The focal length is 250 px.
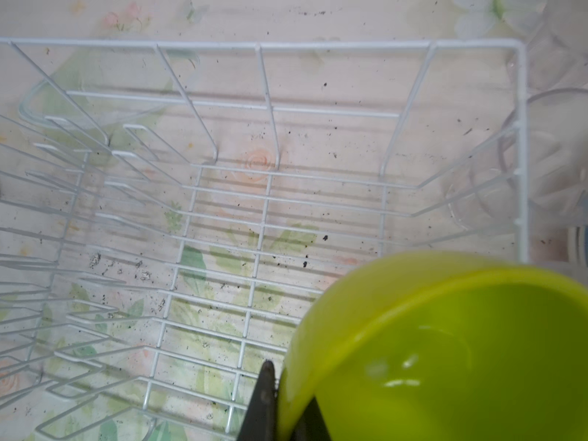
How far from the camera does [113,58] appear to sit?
34.3cm

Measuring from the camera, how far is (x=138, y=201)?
0.29m

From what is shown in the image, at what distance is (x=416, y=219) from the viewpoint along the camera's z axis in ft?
0.82

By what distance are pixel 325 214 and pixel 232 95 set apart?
7.14 inches

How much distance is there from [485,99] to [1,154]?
0.61m

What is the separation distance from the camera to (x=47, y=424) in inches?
9.32

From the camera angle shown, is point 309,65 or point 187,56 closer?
point 309,65

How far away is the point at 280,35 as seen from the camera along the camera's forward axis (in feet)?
1.05

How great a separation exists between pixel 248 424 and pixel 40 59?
0.54m

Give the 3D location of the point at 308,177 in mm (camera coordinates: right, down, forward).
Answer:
(13, -40, 254)

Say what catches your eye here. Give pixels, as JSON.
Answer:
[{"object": "large white wire-grid dish rack", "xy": [261, 46]}, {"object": "lime-green plastic bowl", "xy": [452, 344]}]

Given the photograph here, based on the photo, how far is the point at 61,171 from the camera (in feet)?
1.01

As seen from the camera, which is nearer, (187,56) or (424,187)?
(424,187)

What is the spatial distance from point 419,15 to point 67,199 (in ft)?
1.54

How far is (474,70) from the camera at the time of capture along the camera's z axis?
28.0cm

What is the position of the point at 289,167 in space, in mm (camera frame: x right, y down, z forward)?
(-6, -54, 277)

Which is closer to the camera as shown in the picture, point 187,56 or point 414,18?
point 414,18

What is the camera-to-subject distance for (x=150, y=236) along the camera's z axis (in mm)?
275
